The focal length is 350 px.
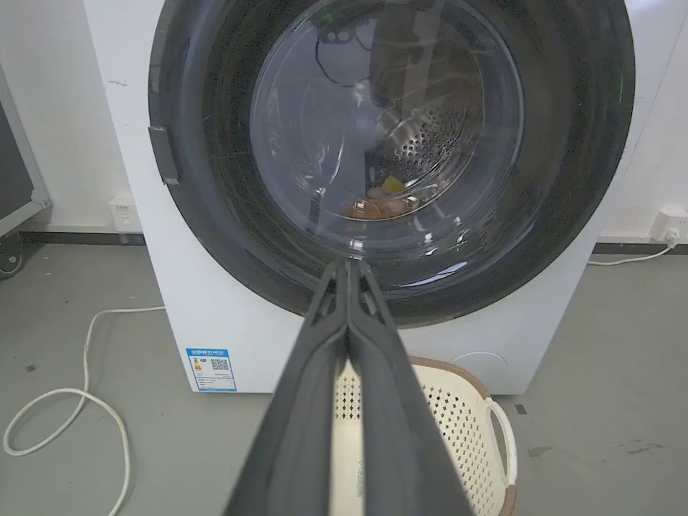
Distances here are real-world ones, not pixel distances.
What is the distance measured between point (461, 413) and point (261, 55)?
1.838ft

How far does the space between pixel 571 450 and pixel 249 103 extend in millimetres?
737

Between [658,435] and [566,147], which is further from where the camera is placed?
[658,435]

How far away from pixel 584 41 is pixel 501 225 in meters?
0.201

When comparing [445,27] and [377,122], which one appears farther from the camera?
[377,122]

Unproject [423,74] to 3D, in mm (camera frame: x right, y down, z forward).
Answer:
(88, -205, 383)

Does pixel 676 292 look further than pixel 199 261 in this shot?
Yes

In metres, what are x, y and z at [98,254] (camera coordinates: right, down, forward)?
(-0.766, -0.011, 1.096)

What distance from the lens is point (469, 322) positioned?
542 millimetres

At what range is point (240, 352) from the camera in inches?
23.02

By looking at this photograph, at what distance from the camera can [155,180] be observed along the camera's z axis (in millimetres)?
421

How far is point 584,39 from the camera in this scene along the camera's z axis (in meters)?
0.310

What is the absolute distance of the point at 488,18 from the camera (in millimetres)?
319

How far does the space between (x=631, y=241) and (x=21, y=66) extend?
1.805 meters

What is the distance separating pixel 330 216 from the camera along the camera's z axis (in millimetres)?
482

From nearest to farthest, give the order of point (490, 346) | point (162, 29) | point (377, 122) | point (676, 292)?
point (162, 29) < point (377, 122) < point (490, 346) < point (676, 292)

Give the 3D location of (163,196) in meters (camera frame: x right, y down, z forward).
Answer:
(-0.222, -0.075, 0.433)

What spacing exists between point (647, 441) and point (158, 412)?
2.895 ft

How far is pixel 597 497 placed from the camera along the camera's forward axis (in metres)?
0.523

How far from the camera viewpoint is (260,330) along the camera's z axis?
21.94 inches

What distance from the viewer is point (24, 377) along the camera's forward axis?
70.2cm

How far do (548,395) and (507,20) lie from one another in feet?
2.183

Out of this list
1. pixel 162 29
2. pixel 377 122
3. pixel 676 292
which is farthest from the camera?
pixel 676 292
